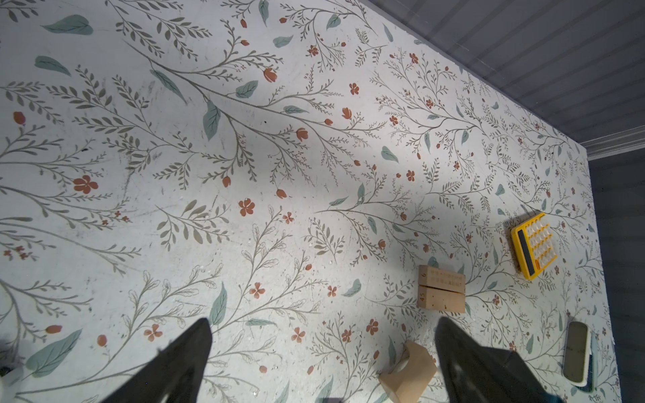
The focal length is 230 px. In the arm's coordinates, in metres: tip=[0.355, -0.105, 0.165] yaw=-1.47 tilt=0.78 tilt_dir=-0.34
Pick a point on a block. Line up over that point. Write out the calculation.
Block: pixel (433, 277)
Where the gripper would land: (262, 288)
Gap right in the picture ~ 0.223 m
Gap up in the picture ~ 0.004 m
Picture right, in the arm's axes = (cos(yaw), sin(yaw)) = (cos(-1.47), sin(-1.47)) = (0.101, -0.995)
Picture up, in the arm's axes = (-sin(yaw), cos(yaw)) = (0.995, 0.101)
Move = gap right * picture right + gap up * picture up = 0.223 * (0.101, -0.995) + 0.004 * (0.995, 0.101) = (0.027, -0.221) m
New position = tip + move = (0.355, -0.105) + (0.027, -0.221) = (0.382, -0.326) m
Length of the move = sqrt(0.027**2 + (-0.221)**2) = 0.223 m
Lined up before moving (within 0.02 m)? 0.223 >= 0.02, so no
